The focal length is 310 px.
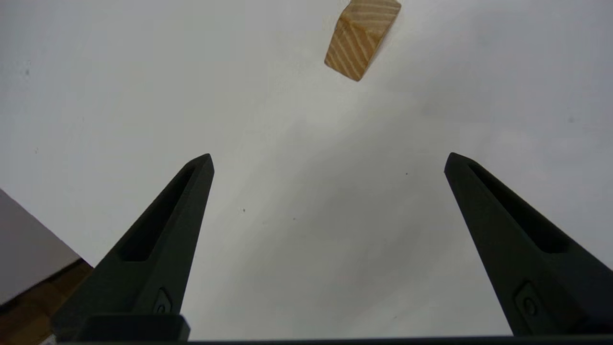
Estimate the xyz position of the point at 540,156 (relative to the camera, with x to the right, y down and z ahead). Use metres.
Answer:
(0.136, -0.012, 0.182)

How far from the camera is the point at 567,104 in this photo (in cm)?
17.2

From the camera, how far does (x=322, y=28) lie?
7.37 inches

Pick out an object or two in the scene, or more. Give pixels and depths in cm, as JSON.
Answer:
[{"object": "wedge", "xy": [361, 39], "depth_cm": 16.6}]

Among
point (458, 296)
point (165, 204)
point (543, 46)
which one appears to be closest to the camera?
point (165, 204)

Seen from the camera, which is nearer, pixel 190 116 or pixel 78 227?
pixel 190 116

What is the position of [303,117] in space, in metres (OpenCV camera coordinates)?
(-0.005, -0.039, 0.204)

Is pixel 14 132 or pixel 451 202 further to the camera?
pixel 14 132

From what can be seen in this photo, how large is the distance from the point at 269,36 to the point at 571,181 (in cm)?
20.3

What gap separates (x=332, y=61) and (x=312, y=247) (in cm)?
12.9

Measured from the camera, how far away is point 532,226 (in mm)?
87

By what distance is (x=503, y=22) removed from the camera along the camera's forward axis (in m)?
0.168

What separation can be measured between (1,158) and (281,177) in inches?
10.04

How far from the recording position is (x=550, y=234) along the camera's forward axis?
8.2 cm

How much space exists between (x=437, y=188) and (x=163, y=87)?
0.658 feet

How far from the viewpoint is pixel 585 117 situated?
172mm

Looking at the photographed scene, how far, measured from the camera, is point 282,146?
21.2cm

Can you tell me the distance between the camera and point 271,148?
0.214 m
